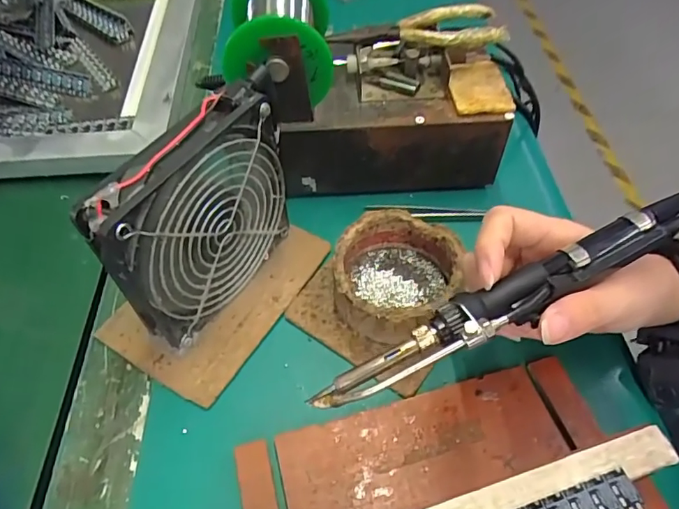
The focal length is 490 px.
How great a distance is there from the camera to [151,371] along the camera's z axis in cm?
30.7

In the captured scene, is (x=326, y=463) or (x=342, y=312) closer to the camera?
(x=326, y=463)

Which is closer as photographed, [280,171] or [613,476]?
[613,476]

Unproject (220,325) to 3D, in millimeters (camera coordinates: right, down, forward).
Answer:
(-79, 47, 323)

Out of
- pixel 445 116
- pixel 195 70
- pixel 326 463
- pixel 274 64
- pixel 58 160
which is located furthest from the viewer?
pixel 195 70

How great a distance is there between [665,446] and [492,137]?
0.223 m

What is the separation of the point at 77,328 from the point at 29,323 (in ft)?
0.108

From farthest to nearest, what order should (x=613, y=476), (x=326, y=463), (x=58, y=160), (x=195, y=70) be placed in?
(x=195, y=70) > (x=58, y=160) > (x=326, y=463) > (x=613, y=476)

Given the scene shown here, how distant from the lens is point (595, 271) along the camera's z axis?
23.2 centimetres

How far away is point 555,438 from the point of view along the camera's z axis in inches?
10.67

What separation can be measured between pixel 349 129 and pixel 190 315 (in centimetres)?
16.5

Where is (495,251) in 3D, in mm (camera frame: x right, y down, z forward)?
(75, -1, 234)

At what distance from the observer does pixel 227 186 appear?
277 mm

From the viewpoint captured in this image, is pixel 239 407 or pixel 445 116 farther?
pixel 445 116

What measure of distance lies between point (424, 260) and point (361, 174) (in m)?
0.084

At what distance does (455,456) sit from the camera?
0.268 m

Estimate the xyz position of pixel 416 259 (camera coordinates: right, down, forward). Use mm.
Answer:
(55, 4, 353)

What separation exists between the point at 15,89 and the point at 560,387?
0.540 meters

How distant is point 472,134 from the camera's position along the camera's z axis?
35.8 cm

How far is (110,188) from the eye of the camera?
0.235 metres

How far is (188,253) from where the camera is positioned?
0.896ft

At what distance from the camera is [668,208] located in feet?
0.813

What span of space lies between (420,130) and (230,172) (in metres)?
0.150
